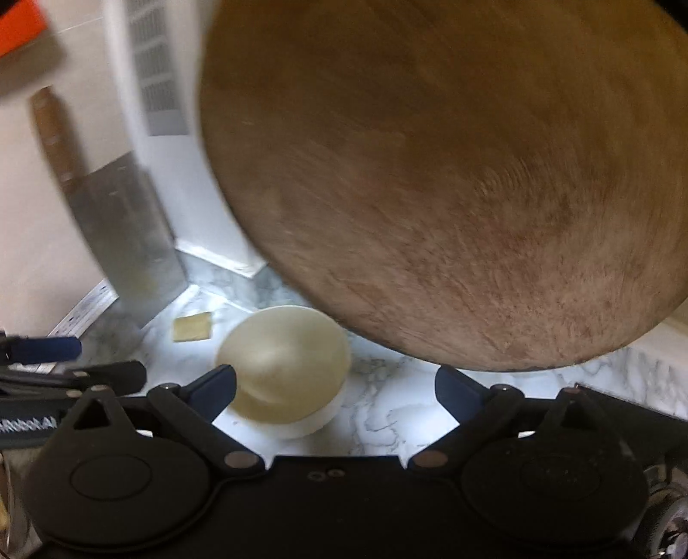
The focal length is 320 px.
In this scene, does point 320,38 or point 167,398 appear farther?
point 320,38

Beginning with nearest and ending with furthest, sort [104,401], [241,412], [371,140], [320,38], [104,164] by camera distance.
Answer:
[104,401], [320,38], [371,140], [241,412], [104,164]

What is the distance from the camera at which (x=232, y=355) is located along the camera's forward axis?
259 millimetres

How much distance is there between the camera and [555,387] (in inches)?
10.34

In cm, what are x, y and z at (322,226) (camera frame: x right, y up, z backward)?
(-1.1, 4.7, -22.7)

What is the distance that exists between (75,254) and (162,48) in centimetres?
22.6

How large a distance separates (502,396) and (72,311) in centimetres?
39.6

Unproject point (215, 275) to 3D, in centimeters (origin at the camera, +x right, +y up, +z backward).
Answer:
(-14.3, 2.0, -35.4)

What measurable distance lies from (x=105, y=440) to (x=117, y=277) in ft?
1.06

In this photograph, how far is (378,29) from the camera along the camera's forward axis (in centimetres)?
11.5

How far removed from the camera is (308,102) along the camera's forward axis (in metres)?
0.16

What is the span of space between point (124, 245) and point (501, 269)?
1.188 ft

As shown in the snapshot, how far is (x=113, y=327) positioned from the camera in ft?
1.04

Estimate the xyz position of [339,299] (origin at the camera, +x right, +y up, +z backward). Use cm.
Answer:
(0.1, -0.6, -28.0)

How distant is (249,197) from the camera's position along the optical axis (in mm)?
231

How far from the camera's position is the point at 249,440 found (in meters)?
0.25

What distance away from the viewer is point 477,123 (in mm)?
133

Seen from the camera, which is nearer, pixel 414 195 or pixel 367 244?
pixel 414 195

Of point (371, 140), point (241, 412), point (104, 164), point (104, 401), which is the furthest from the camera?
point (104, 164)

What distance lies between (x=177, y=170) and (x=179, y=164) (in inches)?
0.40

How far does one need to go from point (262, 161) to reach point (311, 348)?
0.16 metres

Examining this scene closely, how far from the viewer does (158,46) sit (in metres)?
0.18

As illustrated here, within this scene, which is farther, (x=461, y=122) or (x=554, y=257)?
(x=554, y=257)
